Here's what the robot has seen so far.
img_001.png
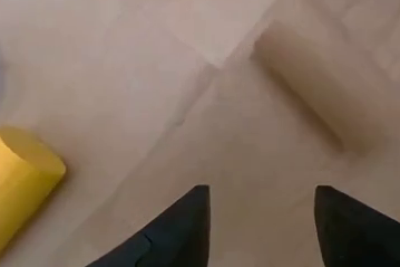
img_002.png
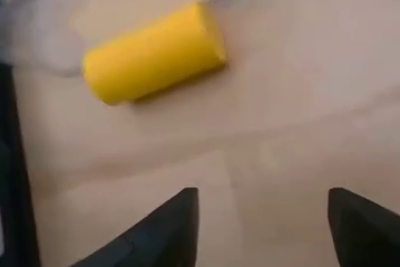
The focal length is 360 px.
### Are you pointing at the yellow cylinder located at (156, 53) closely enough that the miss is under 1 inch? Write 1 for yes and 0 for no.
0

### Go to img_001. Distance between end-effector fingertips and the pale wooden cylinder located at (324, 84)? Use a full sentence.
The gap from the gripper tips to the pale wooden cylinder located at (324, 84) is around 2.7 inches.

